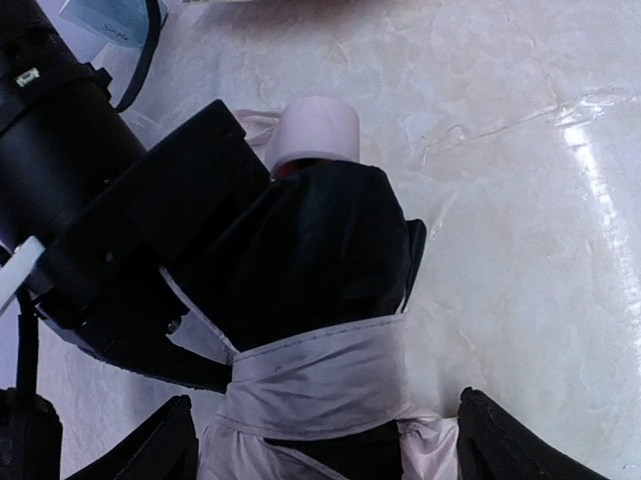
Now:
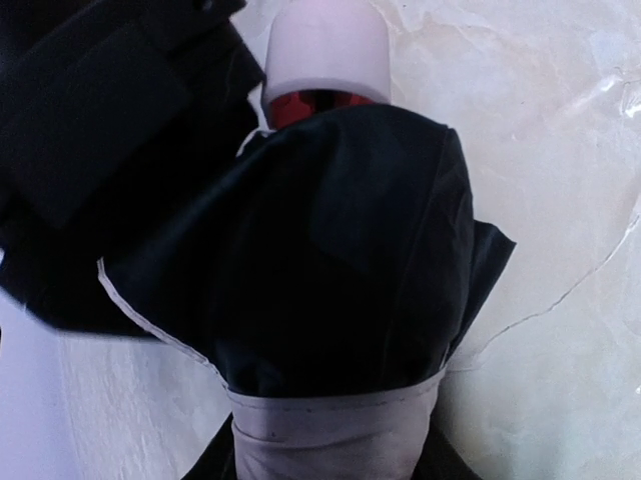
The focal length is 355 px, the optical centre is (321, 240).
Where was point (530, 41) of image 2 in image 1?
[365, 130]
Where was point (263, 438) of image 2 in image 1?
moved
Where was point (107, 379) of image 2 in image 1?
[74, 424]
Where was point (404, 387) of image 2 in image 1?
moved
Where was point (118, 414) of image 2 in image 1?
[85, 455]
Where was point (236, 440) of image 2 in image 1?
on the gripper
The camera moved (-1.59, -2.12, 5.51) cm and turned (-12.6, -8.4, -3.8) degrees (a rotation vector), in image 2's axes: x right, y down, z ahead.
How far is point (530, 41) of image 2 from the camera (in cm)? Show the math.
Same point in image 1: (365, 130)
Lens distortion: too large to triangulate
Estimated depth ≈ 8.0 cm
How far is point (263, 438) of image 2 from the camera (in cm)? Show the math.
Same point in image 1: it moved, so can't triangulate
Estimated depth ≈ 5.7 cm
